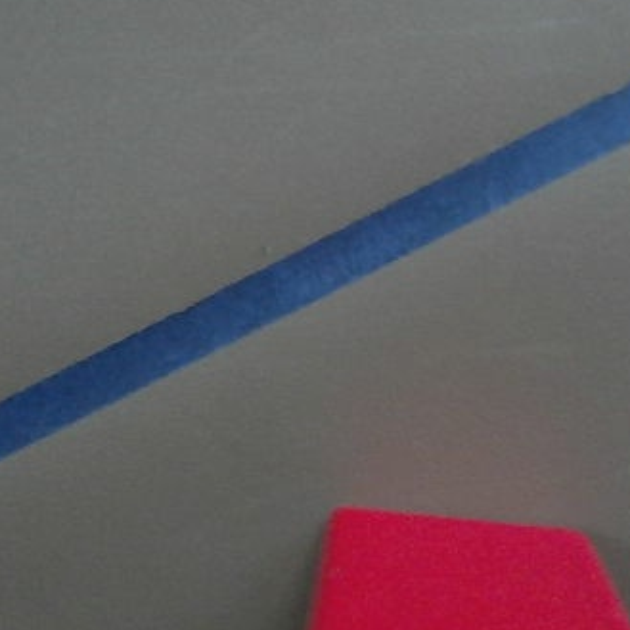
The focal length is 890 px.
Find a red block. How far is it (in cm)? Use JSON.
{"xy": [414, 588], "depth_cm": 13.8}
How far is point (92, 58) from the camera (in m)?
0.164
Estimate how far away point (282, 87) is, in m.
0.163
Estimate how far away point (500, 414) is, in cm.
16.5
